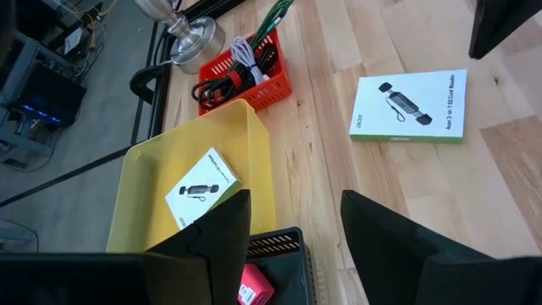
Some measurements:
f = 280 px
- how far is the red basket at <264, 94> off the gripper centerline, left or right in m?
- 0.023 metres left
- Please report the distance between the fingertips and the yellow bin at <229, 130>. [m]
- 0.348 metres
- What's the depth of the red basket at <264, 94> in this frame in m?
- 0.406 metres
